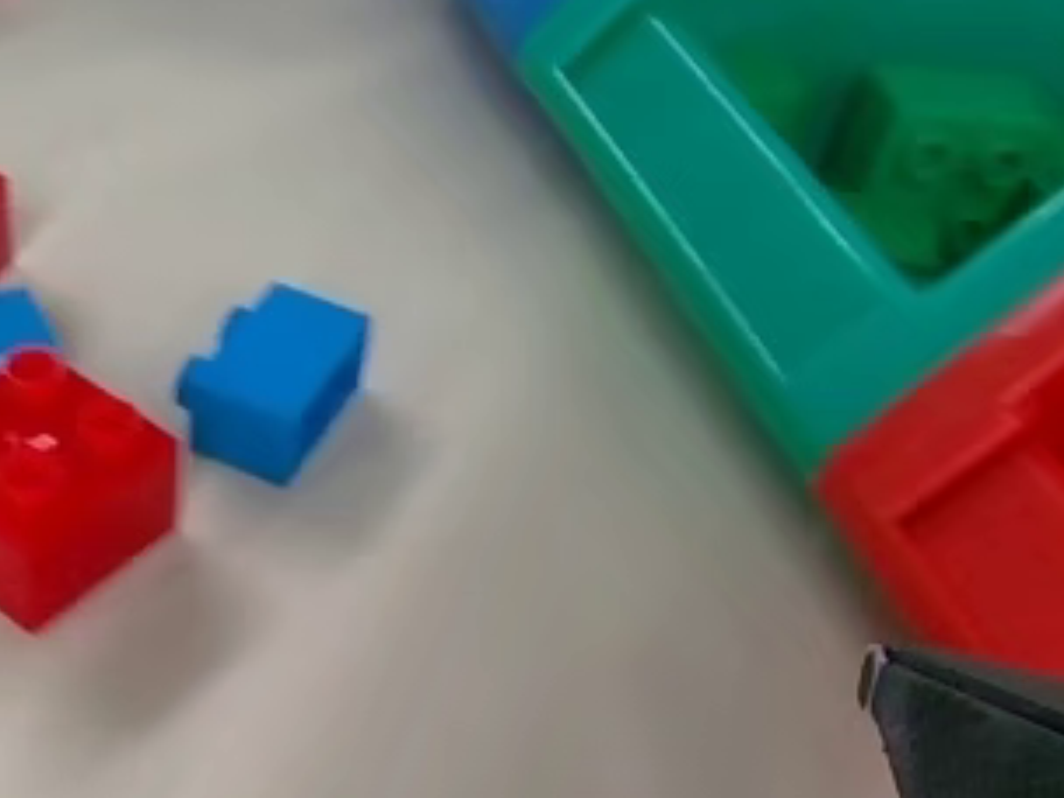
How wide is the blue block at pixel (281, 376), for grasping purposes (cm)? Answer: roughly 2.3 centimetres
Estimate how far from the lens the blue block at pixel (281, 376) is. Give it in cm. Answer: The depth is 22.6 centimetres.
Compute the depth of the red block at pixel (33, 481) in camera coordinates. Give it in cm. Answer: Roughly 19.4 centimetres.
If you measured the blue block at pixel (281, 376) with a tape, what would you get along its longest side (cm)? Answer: around 3.4 centimetres
